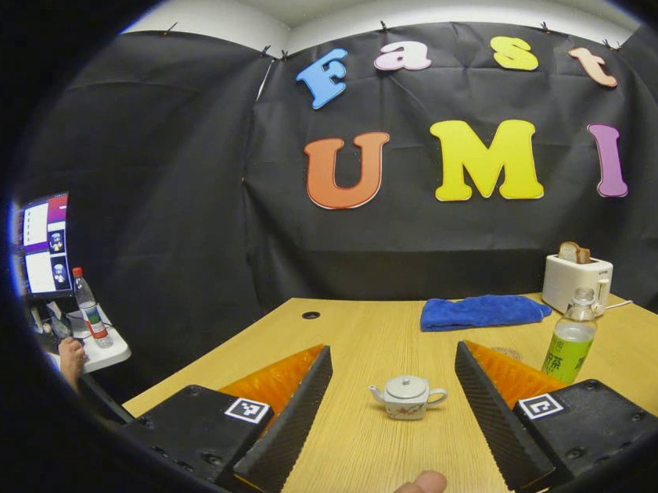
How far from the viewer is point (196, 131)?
75.7 centimetres

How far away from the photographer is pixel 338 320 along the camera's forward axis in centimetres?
63.6

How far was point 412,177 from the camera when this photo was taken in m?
0.699

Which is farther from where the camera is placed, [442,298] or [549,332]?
[442,298]

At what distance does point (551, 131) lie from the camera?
1.514 ft

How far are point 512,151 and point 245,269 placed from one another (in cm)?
102.0

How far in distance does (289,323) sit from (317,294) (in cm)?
25.2

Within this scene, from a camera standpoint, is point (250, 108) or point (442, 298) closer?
point (442, 298)

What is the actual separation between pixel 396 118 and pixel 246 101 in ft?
2.278

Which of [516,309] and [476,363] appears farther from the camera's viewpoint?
[516,309]

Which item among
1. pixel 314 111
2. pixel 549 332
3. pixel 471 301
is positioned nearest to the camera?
pixel 549 332

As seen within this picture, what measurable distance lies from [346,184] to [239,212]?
435 mm

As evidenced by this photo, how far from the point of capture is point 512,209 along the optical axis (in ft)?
1.846

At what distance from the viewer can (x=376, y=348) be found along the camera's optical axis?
0.468 m

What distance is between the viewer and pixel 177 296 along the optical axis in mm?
701

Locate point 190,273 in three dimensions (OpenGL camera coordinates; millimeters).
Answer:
(-476, -98, -751)

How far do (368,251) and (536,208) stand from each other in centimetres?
54.0

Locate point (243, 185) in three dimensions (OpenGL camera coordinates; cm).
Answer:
(-35.0, 26.7, -93.3)

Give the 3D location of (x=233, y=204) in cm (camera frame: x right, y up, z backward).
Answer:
(-37.4, 17.8, -90.4)

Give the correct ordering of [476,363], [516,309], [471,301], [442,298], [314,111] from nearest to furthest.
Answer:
1. [476,363]
2. [516,309]
3. [471,301]
4. [442,298]
5. [314,111]

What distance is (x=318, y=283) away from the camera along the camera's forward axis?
2.823 feet

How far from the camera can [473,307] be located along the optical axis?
52.5 cm

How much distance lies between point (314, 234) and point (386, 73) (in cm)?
75.9
